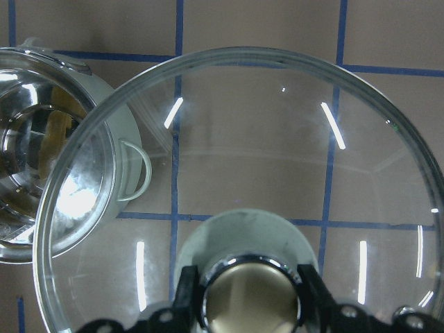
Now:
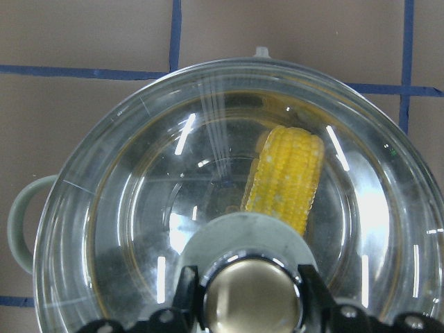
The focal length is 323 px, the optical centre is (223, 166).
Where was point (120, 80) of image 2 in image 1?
out of view
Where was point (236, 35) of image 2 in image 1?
[54, 20]
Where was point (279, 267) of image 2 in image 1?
moved
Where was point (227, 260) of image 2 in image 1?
moved
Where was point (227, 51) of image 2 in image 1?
[49, 32]
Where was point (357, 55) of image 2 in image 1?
[142, 33]
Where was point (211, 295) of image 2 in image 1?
moved
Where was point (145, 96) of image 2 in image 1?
out of view
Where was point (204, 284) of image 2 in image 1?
moved
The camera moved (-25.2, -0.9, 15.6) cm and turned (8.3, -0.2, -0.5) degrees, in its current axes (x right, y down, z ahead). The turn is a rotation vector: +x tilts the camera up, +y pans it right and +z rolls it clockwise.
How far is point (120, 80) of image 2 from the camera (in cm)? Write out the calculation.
Match in image 1: out of view, so can't triangulate
Depth by eye ≈ 33.0 cm
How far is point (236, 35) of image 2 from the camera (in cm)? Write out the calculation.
Match in image 1: (54, 20)
Lens distortion: small
Corrected for the turn = (54, 20) rotated by (-8.3, 0.2, 0.5) degrees = (65, 72)
Disparity in x = 65 - 236 = -171 px
Pixels from centre = 65 - 223 = -158 px
Depth = (focal length · move right - pixels from centre · move ahead) / disparity = (323 · (-25.2) - (-158) · 15.6) / (-171) = (-8139.6 - (-2464.8)) / (-171) = -5674.8 / (-171) = 33.2 cm
